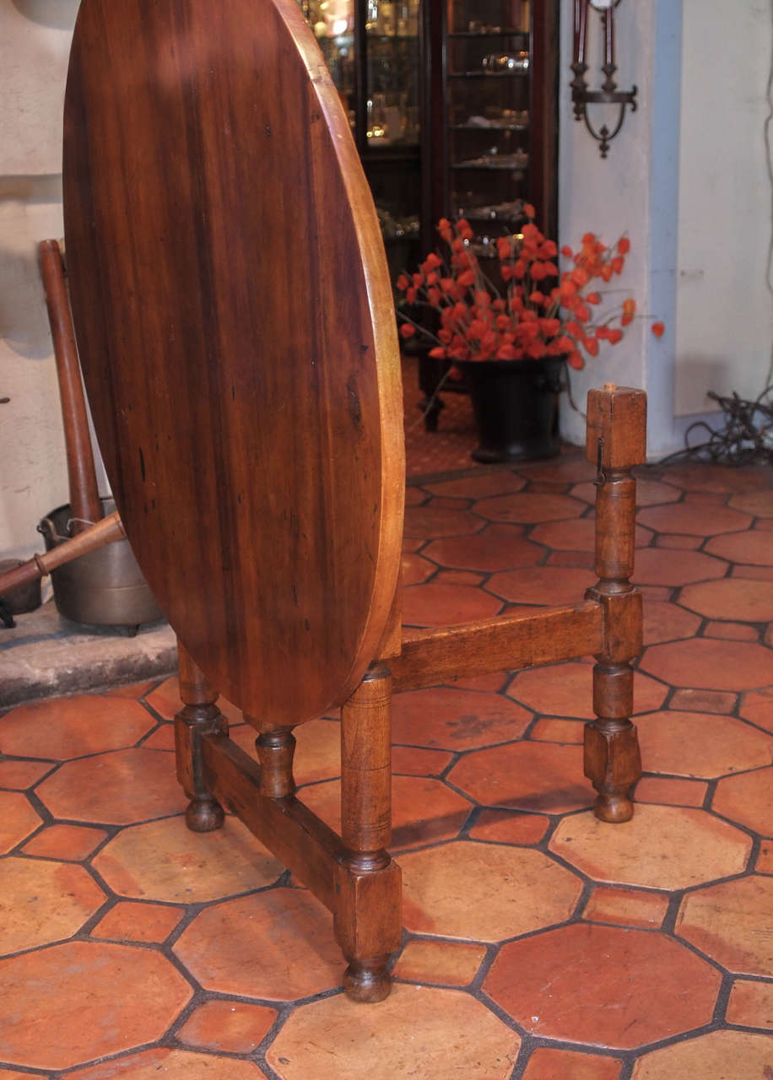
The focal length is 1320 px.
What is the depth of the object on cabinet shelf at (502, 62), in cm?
517.6
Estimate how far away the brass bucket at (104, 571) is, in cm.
296.3
